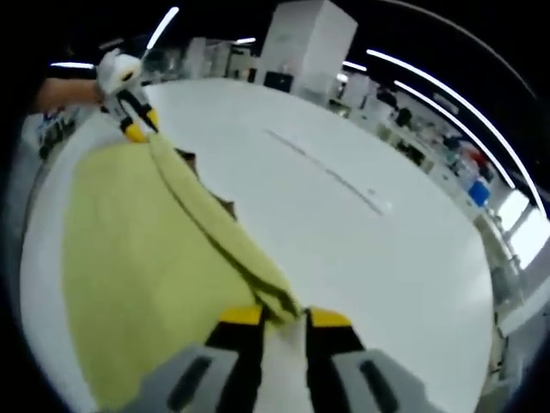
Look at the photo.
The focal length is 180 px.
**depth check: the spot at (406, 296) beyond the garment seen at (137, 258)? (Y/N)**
Y.

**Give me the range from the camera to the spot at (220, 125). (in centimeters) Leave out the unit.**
34.4

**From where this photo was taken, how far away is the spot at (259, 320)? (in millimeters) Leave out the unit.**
83

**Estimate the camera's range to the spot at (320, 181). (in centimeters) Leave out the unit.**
26.9

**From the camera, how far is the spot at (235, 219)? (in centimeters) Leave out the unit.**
17.6

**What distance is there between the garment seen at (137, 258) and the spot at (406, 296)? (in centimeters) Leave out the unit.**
27.8

